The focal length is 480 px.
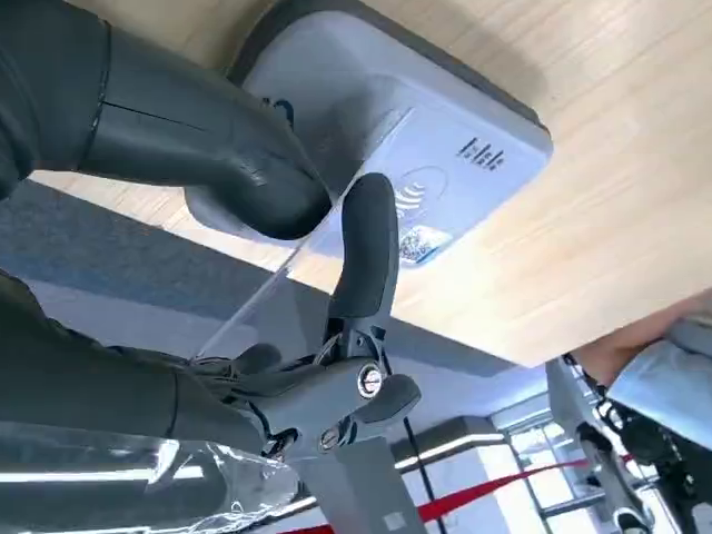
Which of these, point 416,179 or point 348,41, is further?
point 416,179

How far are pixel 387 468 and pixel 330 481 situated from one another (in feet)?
0.53

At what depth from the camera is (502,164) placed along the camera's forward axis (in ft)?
0.61

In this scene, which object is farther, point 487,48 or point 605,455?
point 605,455

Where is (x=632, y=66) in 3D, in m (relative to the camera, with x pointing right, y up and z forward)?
(0.110, 0.080, 0.199)

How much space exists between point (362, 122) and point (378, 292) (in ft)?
0.18

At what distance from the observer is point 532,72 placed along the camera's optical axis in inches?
7.25

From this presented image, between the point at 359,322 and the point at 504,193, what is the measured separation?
0.10 metres

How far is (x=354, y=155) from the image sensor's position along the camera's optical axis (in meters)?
0.16

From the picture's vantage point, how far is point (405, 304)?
326 mm

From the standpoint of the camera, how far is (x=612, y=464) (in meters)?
1.79

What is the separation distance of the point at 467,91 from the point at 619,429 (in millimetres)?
1894

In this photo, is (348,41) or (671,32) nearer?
(348,41)

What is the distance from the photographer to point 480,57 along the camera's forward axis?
0.17 meters

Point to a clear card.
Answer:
(284,269)

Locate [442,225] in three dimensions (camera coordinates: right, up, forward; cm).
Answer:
(3.7, 1.8, 21.2)

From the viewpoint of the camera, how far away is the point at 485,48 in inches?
6.60

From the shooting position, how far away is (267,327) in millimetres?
1262
